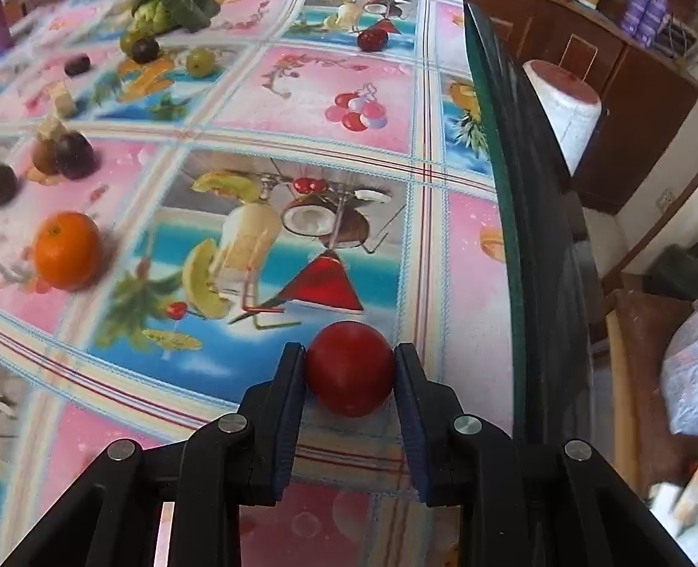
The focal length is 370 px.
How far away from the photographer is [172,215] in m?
0.165

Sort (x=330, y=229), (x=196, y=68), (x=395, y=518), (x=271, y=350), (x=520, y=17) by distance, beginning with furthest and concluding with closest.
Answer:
(x=520, y=17)
(x=196, y=68)
(x=330, y=229)
(x=271, y=350)
(x=395, y=518)

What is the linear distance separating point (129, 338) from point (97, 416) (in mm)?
35

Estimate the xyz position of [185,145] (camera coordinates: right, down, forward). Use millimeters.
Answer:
(-96, -79, 192)

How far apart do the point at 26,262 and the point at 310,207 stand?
157 mm

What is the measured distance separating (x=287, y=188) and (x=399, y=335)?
3.60 inches

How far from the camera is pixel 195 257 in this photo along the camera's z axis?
155 mm

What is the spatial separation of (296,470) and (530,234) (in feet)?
0.513

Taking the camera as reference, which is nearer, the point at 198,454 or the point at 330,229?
the point at 198,454

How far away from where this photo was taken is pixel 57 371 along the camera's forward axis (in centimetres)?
11.9

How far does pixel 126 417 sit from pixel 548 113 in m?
1.075

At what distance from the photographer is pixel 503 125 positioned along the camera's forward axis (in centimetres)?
23.2

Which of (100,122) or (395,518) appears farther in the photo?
(100,122)

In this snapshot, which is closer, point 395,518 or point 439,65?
point 395,518

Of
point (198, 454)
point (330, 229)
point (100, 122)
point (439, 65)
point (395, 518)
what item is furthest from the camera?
point (439, 65)

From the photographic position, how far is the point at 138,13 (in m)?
0.249

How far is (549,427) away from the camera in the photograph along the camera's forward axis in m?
0.125

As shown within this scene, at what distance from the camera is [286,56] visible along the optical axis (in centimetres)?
25.9

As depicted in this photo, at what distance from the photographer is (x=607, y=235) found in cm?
124.8

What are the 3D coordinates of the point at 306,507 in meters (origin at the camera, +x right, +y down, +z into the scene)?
(-0.014, 0.076, 0.109)

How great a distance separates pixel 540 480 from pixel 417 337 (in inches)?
3.37

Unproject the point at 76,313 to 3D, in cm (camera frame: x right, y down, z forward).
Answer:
(-12.1, 1.6, 13.3)

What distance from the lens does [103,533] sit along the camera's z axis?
43mm
